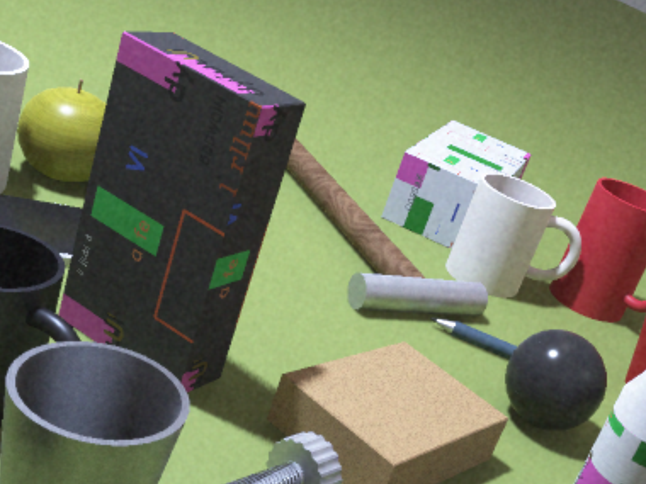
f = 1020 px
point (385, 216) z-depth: 915 mm
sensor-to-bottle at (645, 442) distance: 521 mm
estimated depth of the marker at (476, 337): 733 mm
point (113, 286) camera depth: 576 mm
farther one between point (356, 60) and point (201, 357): point (356, 60)
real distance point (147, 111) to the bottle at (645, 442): 313 mm
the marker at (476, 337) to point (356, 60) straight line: 783 mm
